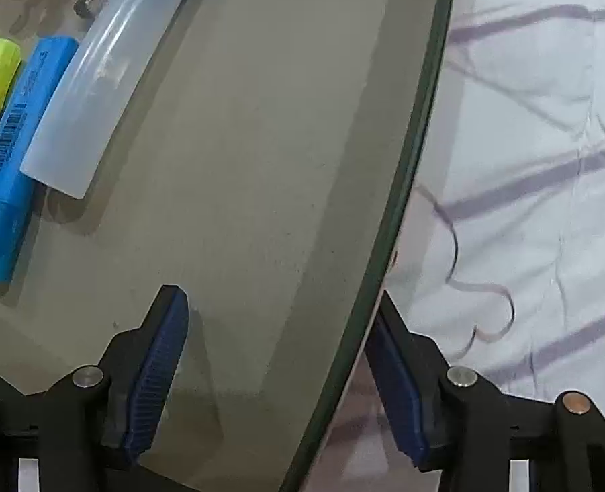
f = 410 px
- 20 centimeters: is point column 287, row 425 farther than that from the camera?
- No.
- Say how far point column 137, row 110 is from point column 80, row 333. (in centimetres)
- 8.3 centimeters.
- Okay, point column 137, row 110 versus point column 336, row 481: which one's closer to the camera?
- Point column 336, row 481.
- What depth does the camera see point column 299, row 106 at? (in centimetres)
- 13.6 centimeters.
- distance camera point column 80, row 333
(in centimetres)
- 12.7 centimeters.
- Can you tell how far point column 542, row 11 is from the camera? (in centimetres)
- 14.1 centimeters.
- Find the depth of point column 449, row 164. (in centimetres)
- 13.3 centimeters.
